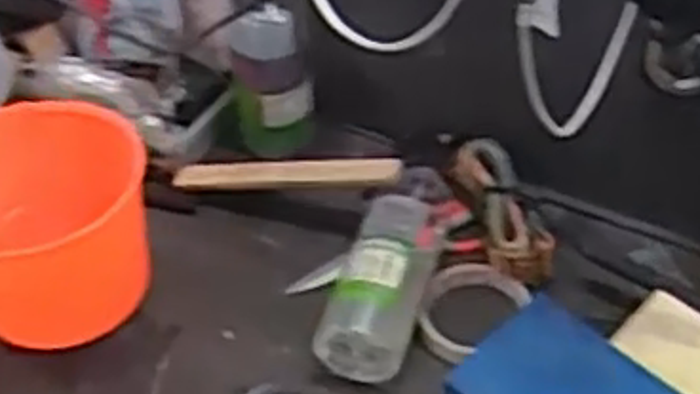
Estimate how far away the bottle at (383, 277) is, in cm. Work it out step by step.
Opposite edges: (412, 195), (348, 382)
True size: about 15.0 cm
Size in the image = sqrt((412 - 348)^2 + (382 - 195)^2) = 198 px
Focal length: about 1190 px
Depth = focal length * true size / size in the image = 1190 * 15.0 / 198 = 90.2 cm
